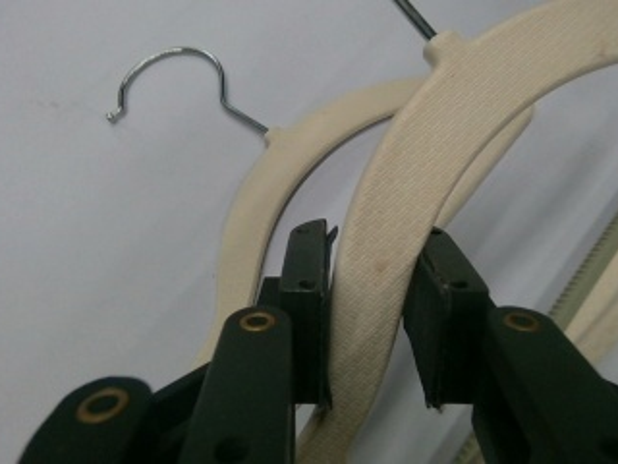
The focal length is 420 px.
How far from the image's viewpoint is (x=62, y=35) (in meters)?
0.210

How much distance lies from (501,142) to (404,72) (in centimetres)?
5.0

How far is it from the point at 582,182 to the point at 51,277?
195 mm

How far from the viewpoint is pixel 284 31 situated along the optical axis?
194 millimetres

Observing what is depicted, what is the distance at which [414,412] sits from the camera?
12.3 cm

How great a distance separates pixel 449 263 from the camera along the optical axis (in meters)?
0.080

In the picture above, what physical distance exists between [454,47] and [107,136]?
153 mm

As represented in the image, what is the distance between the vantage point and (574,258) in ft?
0.445

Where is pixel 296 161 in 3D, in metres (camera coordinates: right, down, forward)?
(-0.005, -0.027, 0.163)

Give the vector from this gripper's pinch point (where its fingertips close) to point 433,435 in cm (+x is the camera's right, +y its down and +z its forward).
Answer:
(2.3, 5.2, 0.7)

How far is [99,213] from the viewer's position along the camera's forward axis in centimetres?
16.5

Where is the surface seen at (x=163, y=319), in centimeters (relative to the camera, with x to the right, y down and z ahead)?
(-4.9, 3.0, 14.4)

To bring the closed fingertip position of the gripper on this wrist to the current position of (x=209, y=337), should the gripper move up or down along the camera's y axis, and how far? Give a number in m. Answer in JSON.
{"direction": "down", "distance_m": 0.027}

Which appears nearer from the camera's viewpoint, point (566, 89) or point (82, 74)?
point (566, 89)

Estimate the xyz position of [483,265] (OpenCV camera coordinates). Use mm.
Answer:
(59, 11, 138)

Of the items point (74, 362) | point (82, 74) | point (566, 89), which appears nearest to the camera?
point (74, 362)

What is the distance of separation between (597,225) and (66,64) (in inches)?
9.26

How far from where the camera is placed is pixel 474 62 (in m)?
0.078

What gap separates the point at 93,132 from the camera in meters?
0.182

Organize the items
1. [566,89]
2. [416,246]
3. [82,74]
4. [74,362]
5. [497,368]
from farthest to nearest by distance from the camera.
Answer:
[82,74] → [566,89] → [74,362] → [416,246] → [497,368]

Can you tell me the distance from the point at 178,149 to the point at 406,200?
0.120 metres

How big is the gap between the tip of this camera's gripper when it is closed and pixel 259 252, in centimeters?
4.7

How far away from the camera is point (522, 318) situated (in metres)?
0.070

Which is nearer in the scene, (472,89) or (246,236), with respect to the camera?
(472,89)

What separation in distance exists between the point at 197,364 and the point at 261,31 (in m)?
0.149

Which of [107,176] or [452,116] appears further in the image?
[107,176]

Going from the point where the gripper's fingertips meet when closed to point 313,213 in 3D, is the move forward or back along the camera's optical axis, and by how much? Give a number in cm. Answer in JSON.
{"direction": "forward", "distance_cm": 4.1}
